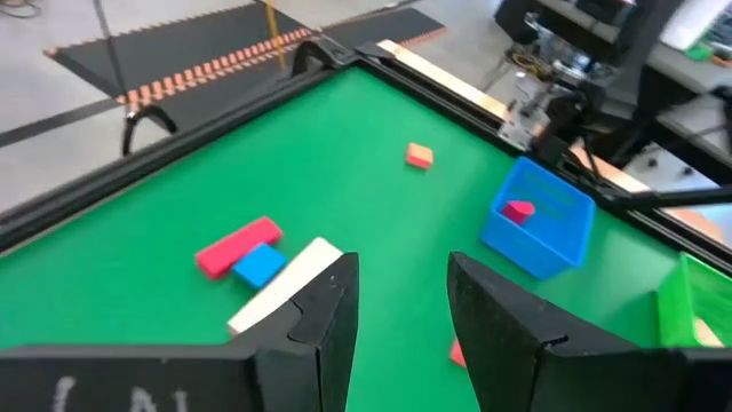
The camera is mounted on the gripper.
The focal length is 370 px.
Is the point at (272, 144) less than 30 centimetres from the camera? Return a boolean.
false

How far away from the viewer does the point at (198, 383) sit?
Close to 3.6 centimetres.

What's the z-distance of the point at (221, 85) from the camera?
It's about 184.5 centimetres away.

Which is further off, the point at (20, 50) or the point at (536, 256)?
It's the point at (20, 50).

